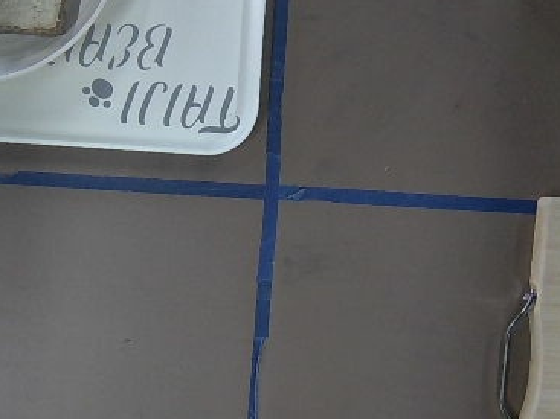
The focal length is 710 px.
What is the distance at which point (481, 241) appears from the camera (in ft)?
1.640

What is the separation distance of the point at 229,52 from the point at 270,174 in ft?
0.288

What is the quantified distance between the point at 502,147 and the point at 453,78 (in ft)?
0.192

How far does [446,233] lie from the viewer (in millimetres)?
498

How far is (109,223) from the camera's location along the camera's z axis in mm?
485

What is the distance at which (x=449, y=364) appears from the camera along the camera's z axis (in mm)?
503

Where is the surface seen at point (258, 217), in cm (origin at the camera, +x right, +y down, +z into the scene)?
(-1.5, 0.5, 49.1)

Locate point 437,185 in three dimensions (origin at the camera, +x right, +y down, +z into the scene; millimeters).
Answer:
(109, -17, 496)

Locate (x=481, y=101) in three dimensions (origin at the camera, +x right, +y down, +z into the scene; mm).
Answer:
(139, -75, 495)

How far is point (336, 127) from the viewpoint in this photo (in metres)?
0.490

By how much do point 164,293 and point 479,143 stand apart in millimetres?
243

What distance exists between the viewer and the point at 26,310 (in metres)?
0.484

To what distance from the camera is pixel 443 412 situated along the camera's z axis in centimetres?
50.5

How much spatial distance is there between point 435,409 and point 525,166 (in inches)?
7.17

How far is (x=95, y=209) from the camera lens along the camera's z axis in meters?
0.484

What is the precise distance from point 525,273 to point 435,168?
0.098 metres

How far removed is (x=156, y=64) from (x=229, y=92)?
0.053 metres

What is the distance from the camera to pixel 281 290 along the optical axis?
0.494 metres
